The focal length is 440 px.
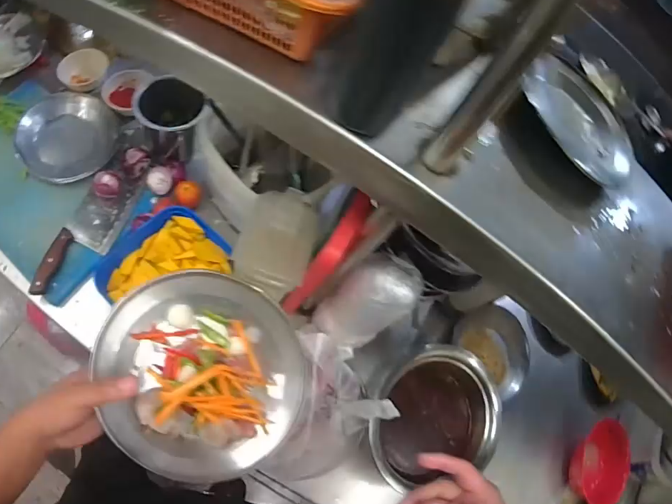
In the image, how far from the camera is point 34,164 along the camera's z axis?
631mm

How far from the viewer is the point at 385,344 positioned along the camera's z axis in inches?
31.91

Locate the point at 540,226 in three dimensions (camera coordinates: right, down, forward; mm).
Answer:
(203, -21, 398)

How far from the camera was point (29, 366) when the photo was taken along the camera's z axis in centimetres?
126.3

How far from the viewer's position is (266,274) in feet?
1.861

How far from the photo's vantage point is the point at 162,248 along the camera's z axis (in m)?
0.677

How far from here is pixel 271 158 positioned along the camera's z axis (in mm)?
742

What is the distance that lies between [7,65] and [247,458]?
89.3 cm

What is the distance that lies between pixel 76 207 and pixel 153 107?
0.241 metres

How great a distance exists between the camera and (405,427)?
0.723 meters

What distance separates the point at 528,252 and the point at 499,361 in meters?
0.554

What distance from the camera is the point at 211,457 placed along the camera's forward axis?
377mm

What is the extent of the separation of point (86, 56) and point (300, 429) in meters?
0.837

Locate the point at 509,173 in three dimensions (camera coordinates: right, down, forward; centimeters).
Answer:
(17.6, -7.3, 41.1)

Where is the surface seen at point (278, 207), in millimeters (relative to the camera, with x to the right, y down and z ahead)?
(-77, -59, 582)

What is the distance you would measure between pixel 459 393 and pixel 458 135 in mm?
582

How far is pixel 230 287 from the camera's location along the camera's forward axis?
41.7cm
